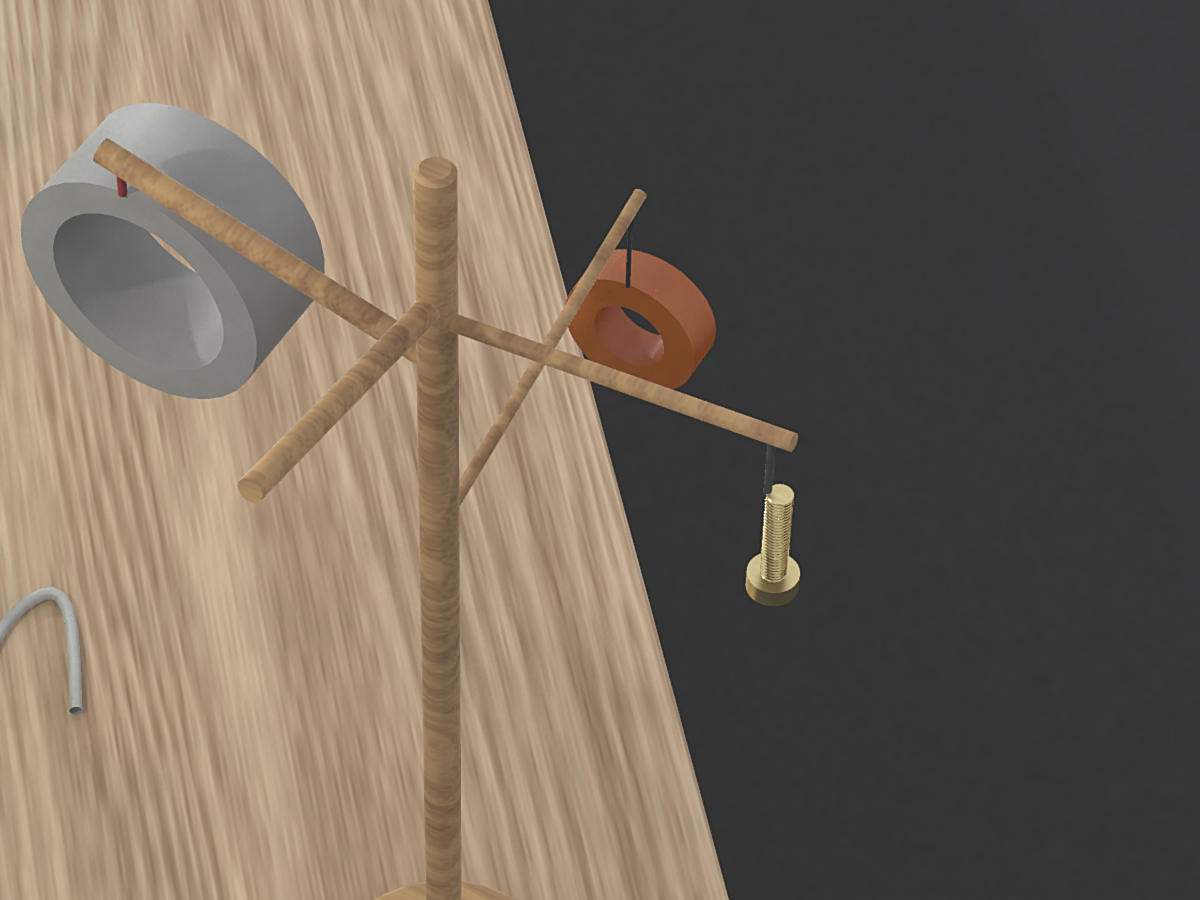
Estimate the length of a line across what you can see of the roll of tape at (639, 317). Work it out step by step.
Actual span: about 5.3 cm
Edge pixels: (591, 288), (703, 356)
Span in the image = sqrt((703 - 591)^2 + (356 - 288)^2) = 131 px
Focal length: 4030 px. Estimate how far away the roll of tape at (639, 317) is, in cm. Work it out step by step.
Depth = focal length * actual span / span in the image = 4030 * 5.3 / 131 = 163.0 cm
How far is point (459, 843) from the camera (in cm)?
167.0
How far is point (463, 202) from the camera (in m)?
2.075
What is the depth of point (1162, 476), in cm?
297.0
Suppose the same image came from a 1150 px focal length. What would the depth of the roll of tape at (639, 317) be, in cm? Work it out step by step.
Depth = focal length * actual span / span in the image = 1150 * 5.3 / 131 = 46.5 cm
